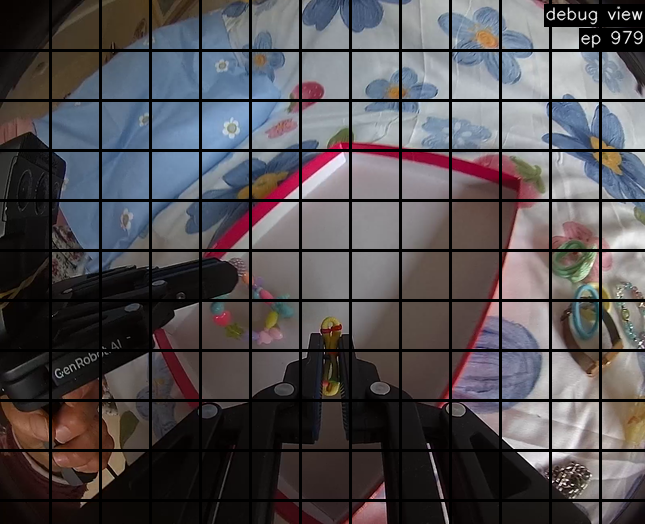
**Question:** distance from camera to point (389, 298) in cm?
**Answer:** 16.3

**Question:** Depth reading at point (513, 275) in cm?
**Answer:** 14.8

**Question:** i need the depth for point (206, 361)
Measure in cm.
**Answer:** 17.2

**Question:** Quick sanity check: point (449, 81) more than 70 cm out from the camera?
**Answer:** No

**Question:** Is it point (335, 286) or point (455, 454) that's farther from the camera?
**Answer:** point (335, 286)

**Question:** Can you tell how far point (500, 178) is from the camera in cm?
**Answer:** 17.4

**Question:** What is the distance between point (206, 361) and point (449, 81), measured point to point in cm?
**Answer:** 55.8

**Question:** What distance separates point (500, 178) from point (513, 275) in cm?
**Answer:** 9.4

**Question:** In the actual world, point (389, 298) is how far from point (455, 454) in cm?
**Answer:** 11.9

